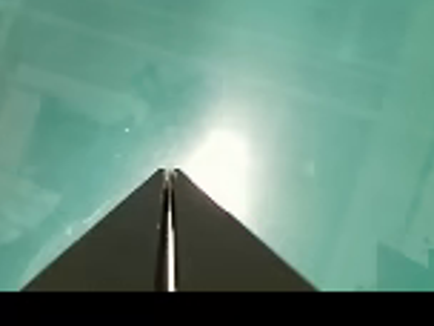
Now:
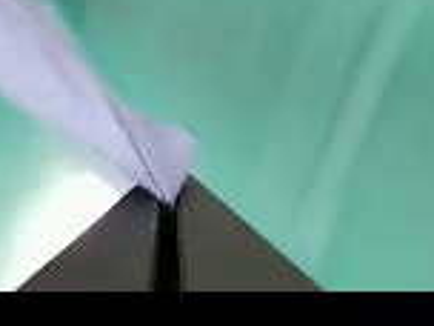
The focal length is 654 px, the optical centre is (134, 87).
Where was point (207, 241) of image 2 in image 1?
on the gripper
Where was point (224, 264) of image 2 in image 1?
on the gripper
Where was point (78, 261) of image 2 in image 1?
on the gripper
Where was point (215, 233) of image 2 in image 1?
on the gripper
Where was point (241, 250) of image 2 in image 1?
on the gripper
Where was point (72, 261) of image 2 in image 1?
on the gripper
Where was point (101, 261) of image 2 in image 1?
on the gripper
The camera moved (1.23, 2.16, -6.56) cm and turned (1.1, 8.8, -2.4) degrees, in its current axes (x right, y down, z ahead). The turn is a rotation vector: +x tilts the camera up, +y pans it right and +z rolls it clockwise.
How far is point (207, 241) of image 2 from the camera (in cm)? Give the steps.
Match in image 1: it moves with the camera, so can't triangulate
Depth by eye ≈ 12.4 cm
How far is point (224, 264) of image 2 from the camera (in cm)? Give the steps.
Match in image 1: it moves with the camera, so can't triangulate
Depth by eye ≈ 11.3 cm
